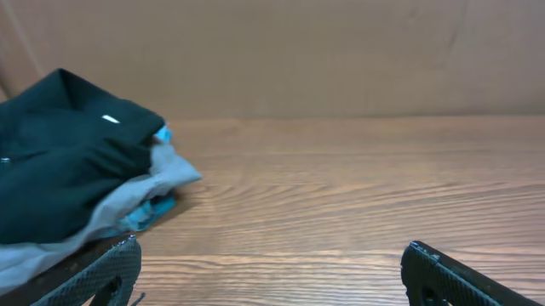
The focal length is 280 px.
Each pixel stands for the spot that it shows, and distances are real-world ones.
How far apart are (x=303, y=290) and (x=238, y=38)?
17.22 inches

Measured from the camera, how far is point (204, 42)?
1.692ft

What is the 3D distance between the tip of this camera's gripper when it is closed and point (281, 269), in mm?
204

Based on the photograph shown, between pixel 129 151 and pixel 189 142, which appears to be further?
pixel 189 142

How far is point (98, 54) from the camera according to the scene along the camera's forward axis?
522mm

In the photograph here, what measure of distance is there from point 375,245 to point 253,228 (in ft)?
0.462

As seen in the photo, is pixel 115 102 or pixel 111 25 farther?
pixel 111 25

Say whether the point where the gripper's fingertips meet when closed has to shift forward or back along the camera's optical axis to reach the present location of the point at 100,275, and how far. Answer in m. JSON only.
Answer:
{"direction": "back", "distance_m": 0.021}

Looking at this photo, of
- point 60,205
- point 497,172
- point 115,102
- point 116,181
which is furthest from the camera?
point 497,172

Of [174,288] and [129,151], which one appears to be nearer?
[174,288]

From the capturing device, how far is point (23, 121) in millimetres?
296

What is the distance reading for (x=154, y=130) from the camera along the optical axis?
34.0 centimetres

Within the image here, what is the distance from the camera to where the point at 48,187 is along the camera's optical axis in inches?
9.85

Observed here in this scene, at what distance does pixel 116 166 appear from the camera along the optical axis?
0.282 metres

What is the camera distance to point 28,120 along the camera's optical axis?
297 millimetres

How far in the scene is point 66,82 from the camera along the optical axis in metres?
0.335

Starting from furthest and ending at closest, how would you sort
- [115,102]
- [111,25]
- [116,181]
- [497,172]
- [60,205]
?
[111,25], [497,172], [115,102], [116,181], [60,205]

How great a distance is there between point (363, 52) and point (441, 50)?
0.522 feet

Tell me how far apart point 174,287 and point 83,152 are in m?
0.160

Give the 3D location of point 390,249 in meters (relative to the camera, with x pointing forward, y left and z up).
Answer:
(0.302, -0.128, -0.105)

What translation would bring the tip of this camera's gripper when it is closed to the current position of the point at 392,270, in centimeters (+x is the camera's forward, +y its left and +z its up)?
(18.3, -12.2, -8.5)

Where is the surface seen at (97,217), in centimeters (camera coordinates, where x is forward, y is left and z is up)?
(26.7, 17.1, -6.2)

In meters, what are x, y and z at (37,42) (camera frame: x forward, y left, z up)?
(0.506, 0.437, 0.207)

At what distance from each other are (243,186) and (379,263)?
20.2 centimetres

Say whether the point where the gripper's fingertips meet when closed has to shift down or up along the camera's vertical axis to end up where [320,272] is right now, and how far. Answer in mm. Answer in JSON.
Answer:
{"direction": "down", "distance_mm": 86}

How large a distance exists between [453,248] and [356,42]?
0.392 m

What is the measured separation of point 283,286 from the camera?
0.265 m
